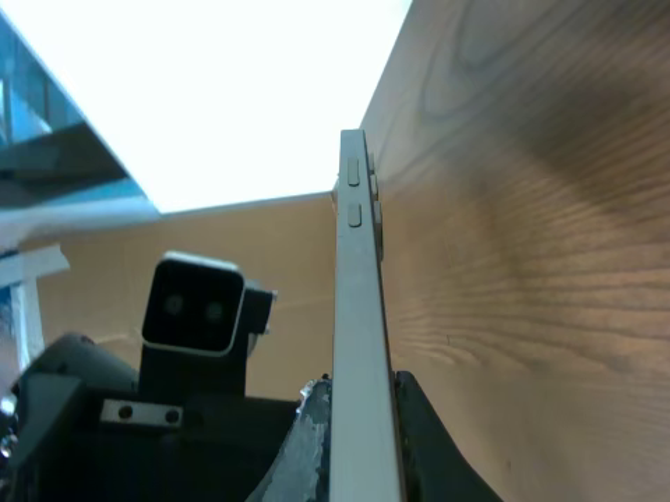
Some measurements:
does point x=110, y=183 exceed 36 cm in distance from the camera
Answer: Yes.
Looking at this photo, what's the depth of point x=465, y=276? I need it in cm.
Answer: The range from the camera to point x=465, y=276 is 41.7 cm.
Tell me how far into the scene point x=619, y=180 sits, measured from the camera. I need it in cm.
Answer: The camera sees point x=619, y=180 at a depth of 22.8 cm.
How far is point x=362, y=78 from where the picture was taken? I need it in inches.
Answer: The range from the camera to point x=362, y=78 is 21.6 in.
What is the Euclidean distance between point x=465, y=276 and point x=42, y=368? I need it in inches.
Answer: Measured in 3D, the distance from point x=465, y=276 to point x=42, y=368 is 12.9 in.
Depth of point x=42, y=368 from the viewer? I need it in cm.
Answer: Point x=42, y=368 is at a depth of 25.1 cm.
